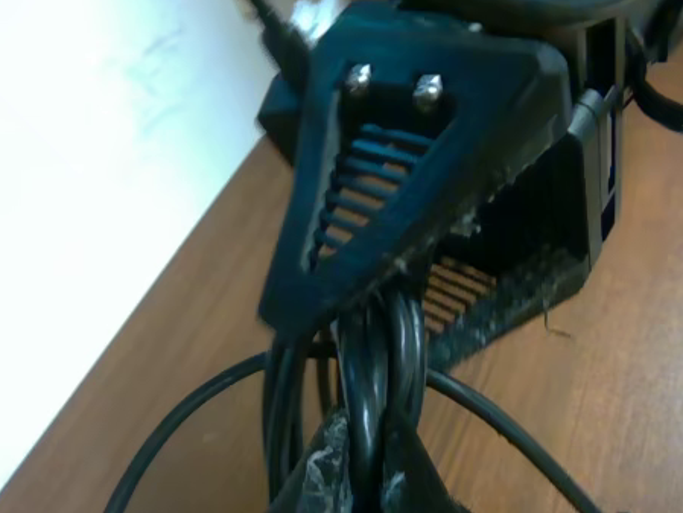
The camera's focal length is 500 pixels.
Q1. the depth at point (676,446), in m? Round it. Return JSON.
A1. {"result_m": 0.32}

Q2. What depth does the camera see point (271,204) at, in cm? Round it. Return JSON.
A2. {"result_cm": 63}

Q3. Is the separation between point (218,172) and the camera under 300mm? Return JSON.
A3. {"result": false}

